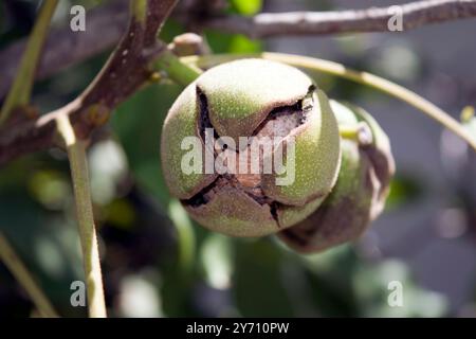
the green walnut husk @ (250, 117) broader than 1 in
A) No
B) Yes
B
In three-dimensional space, how far apart are the brown crack in husk @ (259, 141) and the thin twig @ (84, 217)?
A) 3.8 in
B) 2.0 in
C) 1.1 in
B
Depth to the thin twig @ (84, 217), please.
A) 22.9 in
B) 4.3 in
C) 7.5 in
D) 13.1 in
D
Camera-to-brown crack in husk @ (259, 141) range?
A) 13.5 in
B) 29.6 in
C) 6.1 in
A
